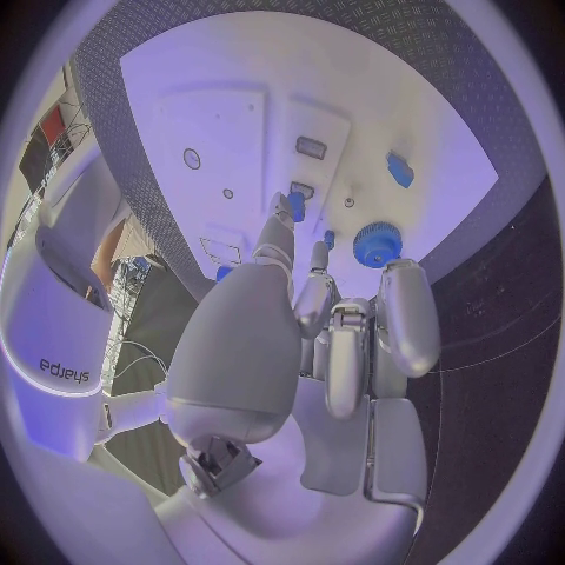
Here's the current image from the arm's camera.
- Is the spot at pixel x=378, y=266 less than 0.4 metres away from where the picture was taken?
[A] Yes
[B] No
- A
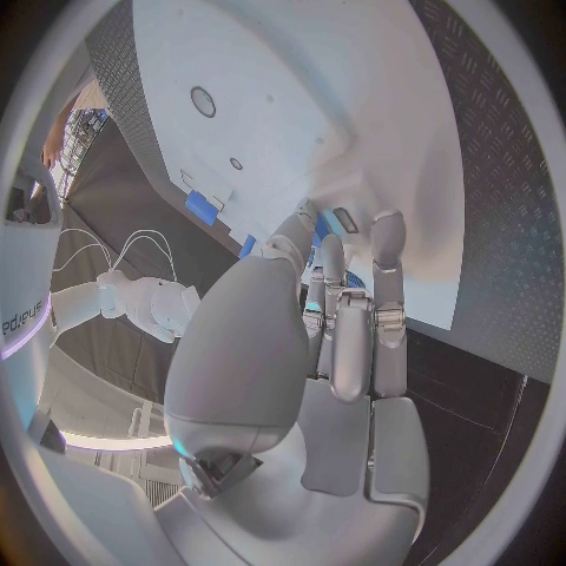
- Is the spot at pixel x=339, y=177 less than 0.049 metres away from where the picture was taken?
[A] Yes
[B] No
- B
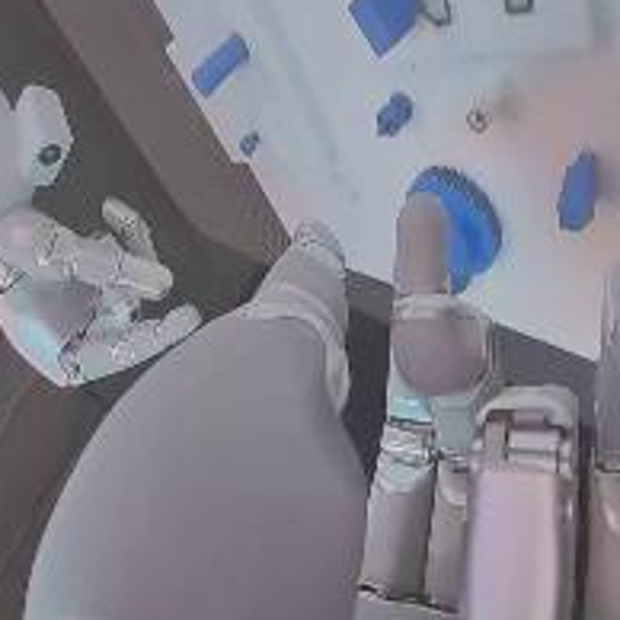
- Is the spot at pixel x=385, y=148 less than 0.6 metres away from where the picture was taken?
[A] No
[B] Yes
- B
